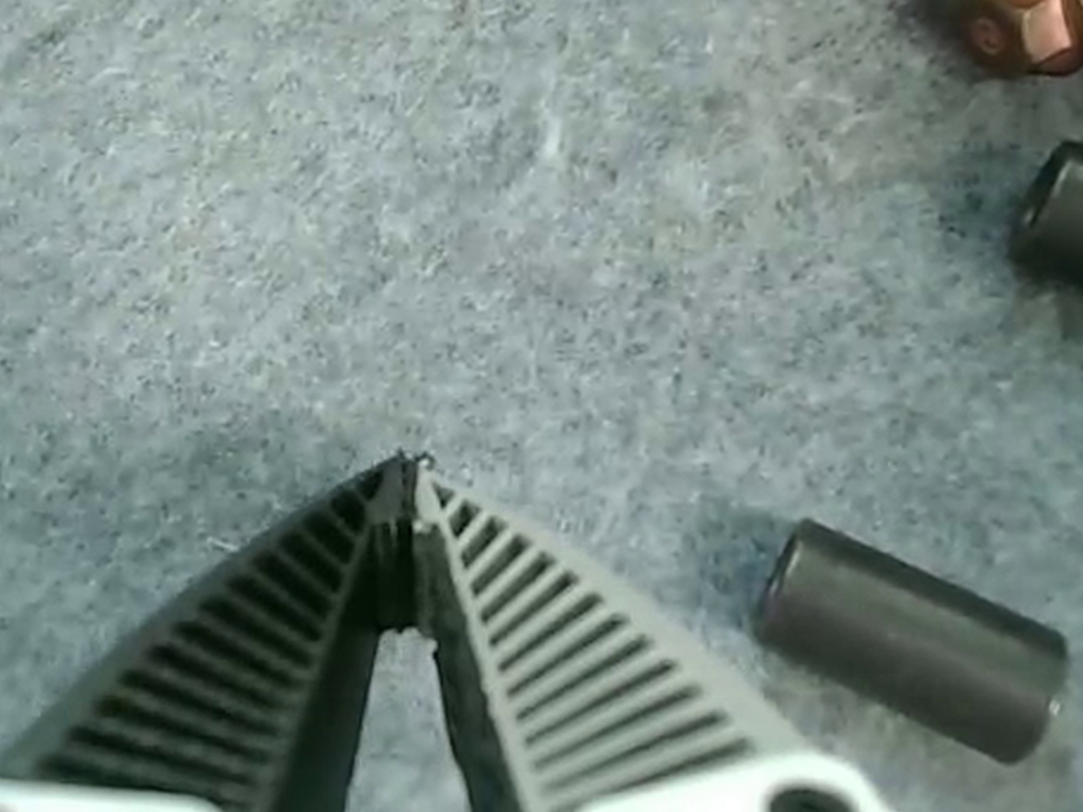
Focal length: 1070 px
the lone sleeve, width 0.7 inches
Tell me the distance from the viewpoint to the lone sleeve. 5.2 inches
